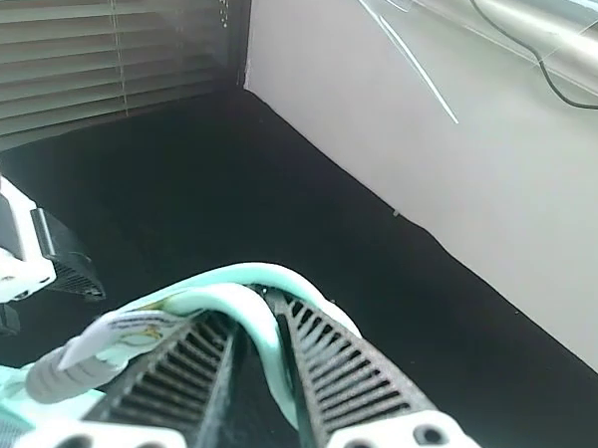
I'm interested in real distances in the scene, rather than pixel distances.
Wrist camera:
Question: Between pixel (348, 159) and pixel (157, 219), how far is it?
Answer: ~26 centimeters

Question: How much distance lies between pixel (424, 96) and pixel (299, 182), point to point?
Answer: That's roughly 20 centimeters.

Question: So how far away from us is pixel (424, 96) in this picture?
Answer: The depth is 48 centimeters.

